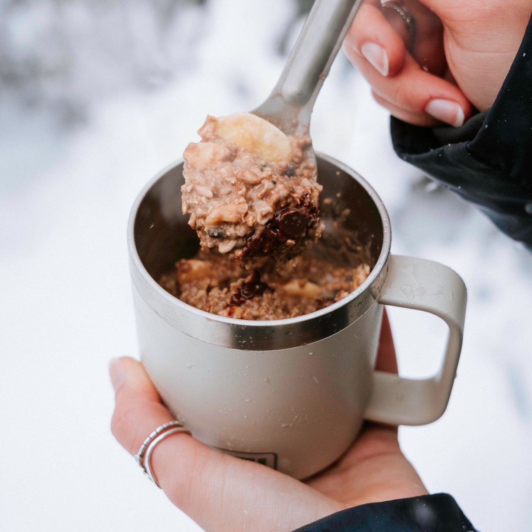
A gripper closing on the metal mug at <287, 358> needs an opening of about eleven centimetres.
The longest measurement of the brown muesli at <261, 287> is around eight centimetres.
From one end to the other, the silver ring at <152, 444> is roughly two centimetres.
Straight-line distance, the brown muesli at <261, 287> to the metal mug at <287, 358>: six centimetres.
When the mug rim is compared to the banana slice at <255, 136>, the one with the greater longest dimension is the mug rim.
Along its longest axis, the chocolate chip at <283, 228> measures three centimetres.
